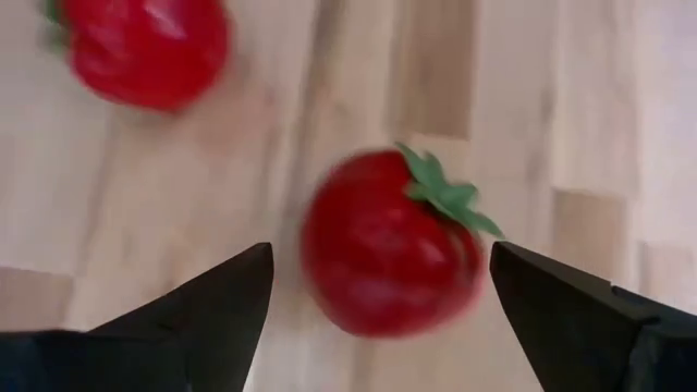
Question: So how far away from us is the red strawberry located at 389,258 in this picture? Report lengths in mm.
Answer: Roughly 108 millimeters.

